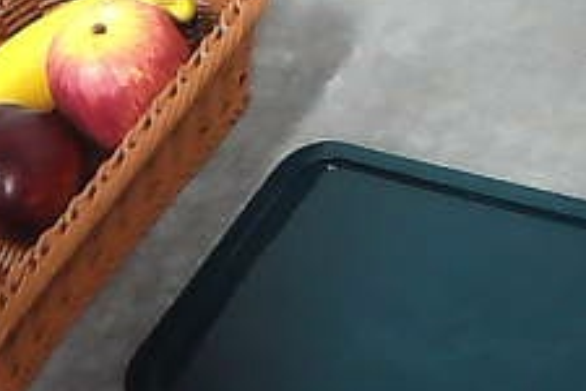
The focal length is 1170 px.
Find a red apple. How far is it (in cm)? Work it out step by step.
Pixel: (115, 66)
Edge pixels: (64, 117), (159, 6)
Span in the image = √((159 − 64)² + (117 − 6)²) = 146 px
Real span ≈ 6.9 cm
Distance from the camera = focal length × real span / span in the image = 1170 × 6.9 / 146 = 55.3 cm
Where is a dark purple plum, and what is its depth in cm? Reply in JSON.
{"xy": [11, 165], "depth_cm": 52.7}
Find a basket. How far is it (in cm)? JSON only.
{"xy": [222, 45], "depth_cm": 53.6}
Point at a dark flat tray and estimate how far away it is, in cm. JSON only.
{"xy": [511, 381], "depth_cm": 44.7}
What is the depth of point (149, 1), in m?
0.578
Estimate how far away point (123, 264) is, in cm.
55.6
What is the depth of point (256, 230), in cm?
53.6
